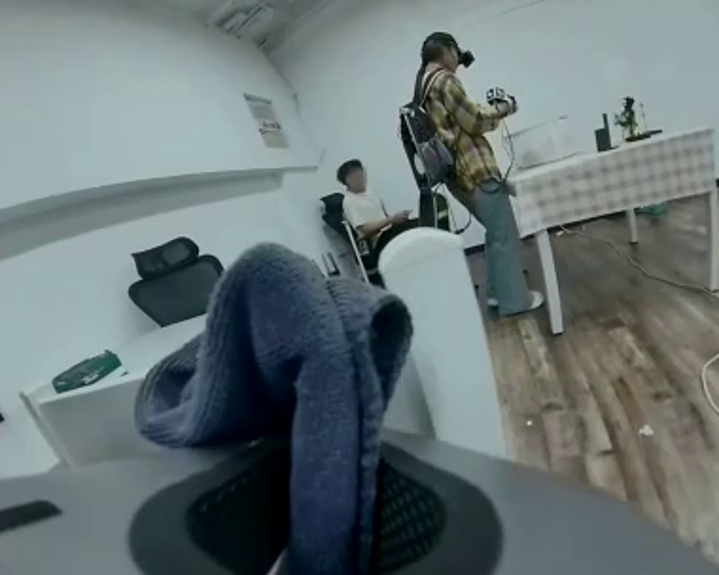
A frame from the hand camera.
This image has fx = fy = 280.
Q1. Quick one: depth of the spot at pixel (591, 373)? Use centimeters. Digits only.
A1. 93.8

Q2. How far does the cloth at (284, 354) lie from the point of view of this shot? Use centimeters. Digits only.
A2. 6.6

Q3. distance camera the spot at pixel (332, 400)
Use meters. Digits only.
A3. 0.064

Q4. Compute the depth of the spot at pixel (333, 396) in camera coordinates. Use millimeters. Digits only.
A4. 64

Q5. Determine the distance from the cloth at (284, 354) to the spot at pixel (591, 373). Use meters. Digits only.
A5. 1.302

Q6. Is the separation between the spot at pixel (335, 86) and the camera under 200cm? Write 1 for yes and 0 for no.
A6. 0

